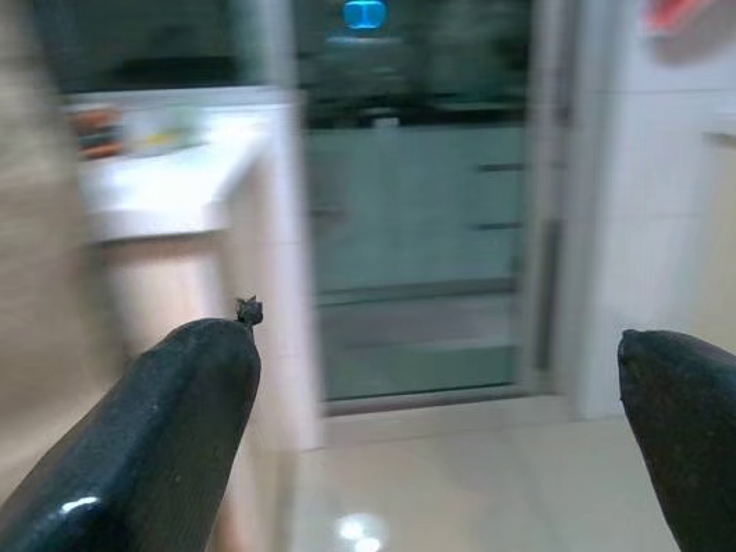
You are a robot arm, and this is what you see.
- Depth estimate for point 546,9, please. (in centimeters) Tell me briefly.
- Looking through the camera, point 546,9 is about 111.2 centimeters away.
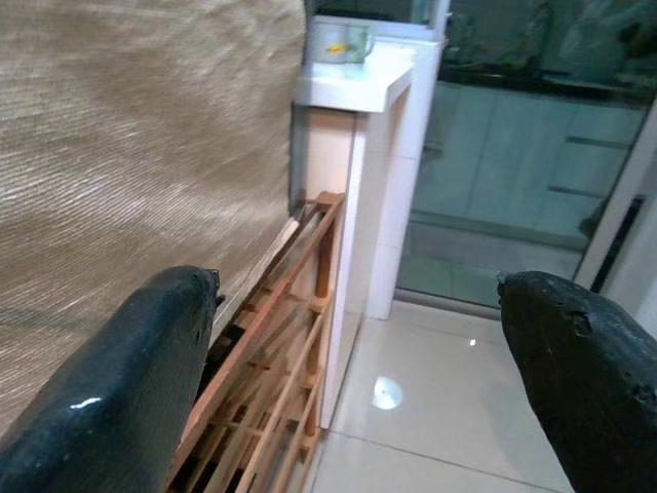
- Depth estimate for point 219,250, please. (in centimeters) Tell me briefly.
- Looking through the camera, point 219,250 is about 29.4 centimeters away.
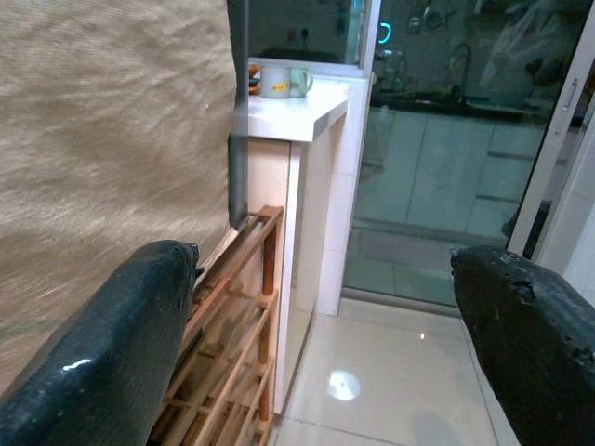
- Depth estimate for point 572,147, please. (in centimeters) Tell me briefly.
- Looking through the camera, point 572,147 is about 105.9 centimeters away.
